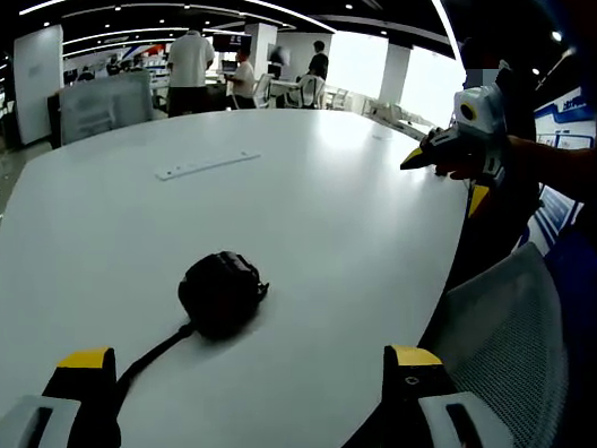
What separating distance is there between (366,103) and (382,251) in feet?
15.963

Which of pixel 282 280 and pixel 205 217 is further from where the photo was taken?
pixel 205 217

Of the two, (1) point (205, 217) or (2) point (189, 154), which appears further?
(2) point (189, 154)

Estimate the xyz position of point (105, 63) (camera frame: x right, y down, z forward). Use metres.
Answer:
(-3.707, -3.393, 2.851)

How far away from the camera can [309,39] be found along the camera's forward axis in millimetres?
4710

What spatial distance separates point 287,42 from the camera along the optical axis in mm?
5112

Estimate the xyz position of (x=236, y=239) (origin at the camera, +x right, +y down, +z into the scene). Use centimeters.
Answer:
(-9.5, 2.4, 36.3)

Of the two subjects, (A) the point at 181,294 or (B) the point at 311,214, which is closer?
(A) the point at 181,294

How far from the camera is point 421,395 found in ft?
0.200

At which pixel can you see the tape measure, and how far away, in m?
(219, 293), 0.219 m

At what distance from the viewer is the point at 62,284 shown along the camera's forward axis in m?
0.211

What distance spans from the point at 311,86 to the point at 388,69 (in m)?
2.310

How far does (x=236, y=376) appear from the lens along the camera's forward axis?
0.207 metres

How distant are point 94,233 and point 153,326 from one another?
0.224 meters

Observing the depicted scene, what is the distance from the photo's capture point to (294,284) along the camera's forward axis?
31.9cm

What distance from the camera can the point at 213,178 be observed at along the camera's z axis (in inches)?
19.71

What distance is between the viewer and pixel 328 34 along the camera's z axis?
442.8 centimetres

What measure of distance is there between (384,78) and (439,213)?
495.3cm
